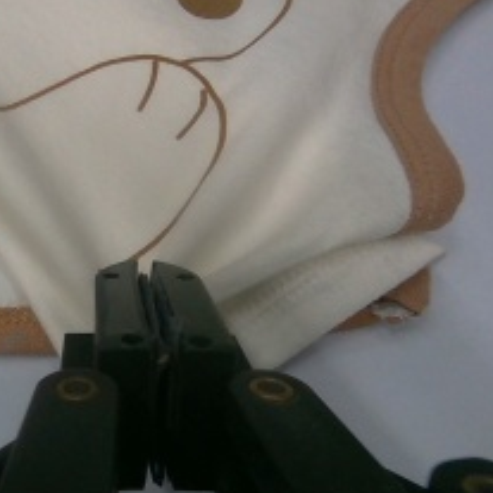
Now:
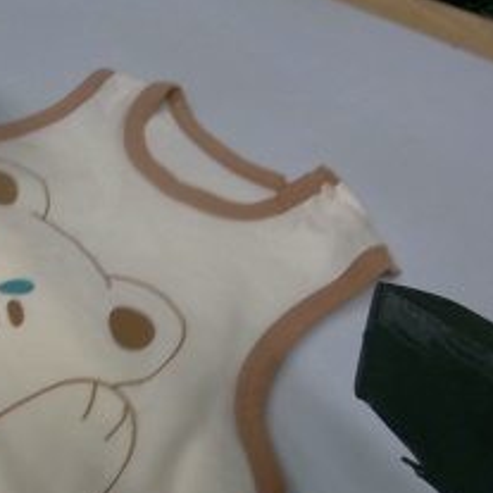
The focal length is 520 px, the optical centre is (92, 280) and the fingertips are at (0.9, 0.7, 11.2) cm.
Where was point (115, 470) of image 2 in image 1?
[195, 177]
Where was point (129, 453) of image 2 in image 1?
[216, 152]
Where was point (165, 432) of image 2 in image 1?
[269, 119]
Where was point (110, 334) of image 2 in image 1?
out of view
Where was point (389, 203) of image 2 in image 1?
out of view
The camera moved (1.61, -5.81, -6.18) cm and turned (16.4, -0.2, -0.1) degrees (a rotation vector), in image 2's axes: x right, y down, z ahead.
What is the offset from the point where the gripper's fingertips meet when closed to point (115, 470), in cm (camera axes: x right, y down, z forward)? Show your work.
Same point in image 1: (195, 177)
Lens distortion: small
With the camera's turn undone = (195, 177) rotated by (-16.4, 0.2, 0.1) degrees = (195, 327)
Parallax in y = 327 - 470 = -143 px
Pixels from centre = 327 - 280 = 47 px
Depth = (focal length * move down - pixels from centre * move ahead) / parallax = (520 * (-5.81) - 47 * (-6.18)) / (-143) = (-3021.2 - (-290.46)) / (-143) = -2730.74 / (-143) = 19.1 cm
Right of the camera = (x - centre x) * depth / focal length = (115 - 92) * 19.1 / 520 = 0.8 cm
Down from the camera = (y - centre y) * depth / focal length = (470 - 280) * 19.1 / 520 = 7.0 cm
From the fingertips = (right, down, depth) - fingertips = (0.8, 7.0, 19.1) - (0.9, 0.7, 11.2) = (-0.1, 6.3, 7.9) cm
Is that point where the fingertips would close? no
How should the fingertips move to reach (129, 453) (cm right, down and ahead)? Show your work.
Same point in image 1: (216, 152)
Lens distortion: small
With the camera's turn undone = (216, 152) rotated by (-16.4, 0.2, 0.1) degrees = (215, 304)
Parallax in y = 304 - 453 = -149 px
Pixels from centre = 304 - 280 = 24 px
Depth = (focal length * move down - pixels from centre * move ahead) / parallax = (520 * (-5.81) - 24 * (-6.18)) / (-149) = (-3021.2 - (-148.32)) / (-149) = -2872.88 / (-149) = 19.3 cm
Right of the camera = (x - centre x) * depth / focal length = (129 - 92) * 19.3 / 520 = 1.4 cm
Down from the camera = (y - centre y) * depth / focal length = (453 - 280) * 19.3 / 520 = 6.4 cm
From the fingertips = (right, down, depth) - fingertips = (1.4, 6.4, 19.3) - (0.9, 0.7, 11.2) = (0.5, 5.7, 8.1) cm
Is that point where the fingertips would close? no
